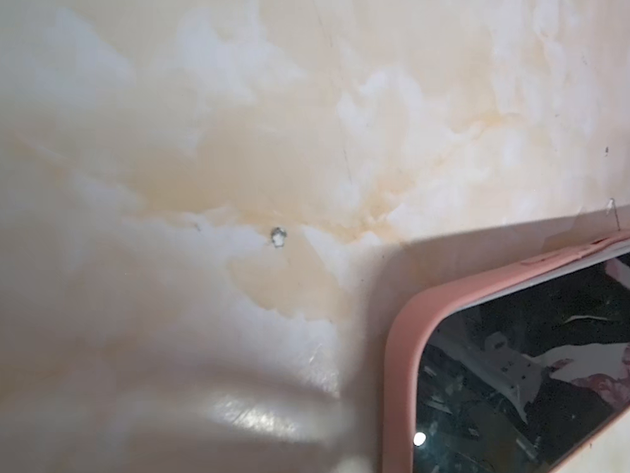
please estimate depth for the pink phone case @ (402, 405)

3.8 inches

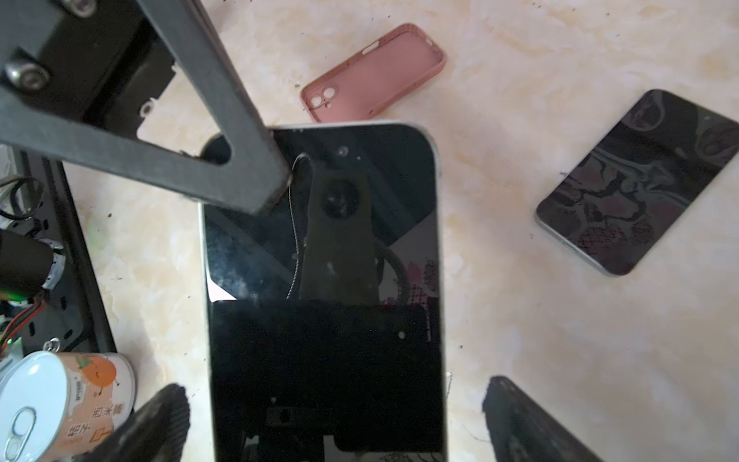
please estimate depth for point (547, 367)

9.4 inches

